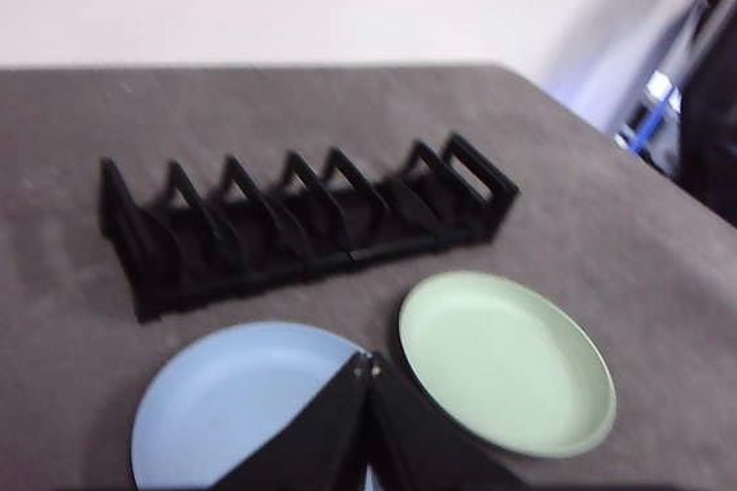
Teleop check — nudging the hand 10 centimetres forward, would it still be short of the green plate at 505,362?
yes

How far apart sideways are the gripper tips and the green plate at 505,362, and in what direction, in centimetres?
I'd say 12.7 centimetres to the right.

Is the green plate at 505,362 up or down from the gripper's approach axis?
Move the gripper down.

